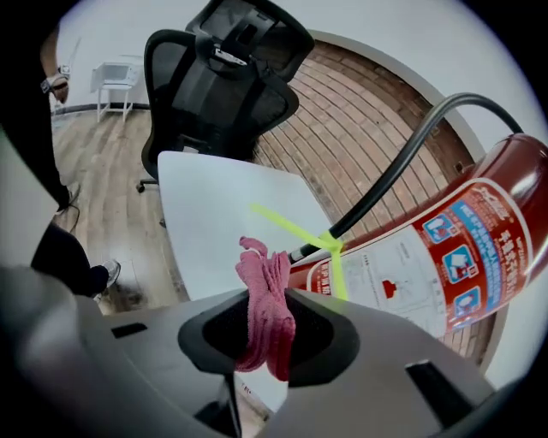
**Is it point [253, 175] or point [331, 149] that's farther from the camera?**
point [331, 149]

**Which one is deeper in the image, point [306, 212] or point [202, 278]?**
point [306, 212]

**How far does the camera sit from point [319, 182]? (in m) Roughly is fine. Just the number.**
0.59

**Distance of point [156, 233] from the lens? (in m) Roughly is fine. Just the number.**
0.69

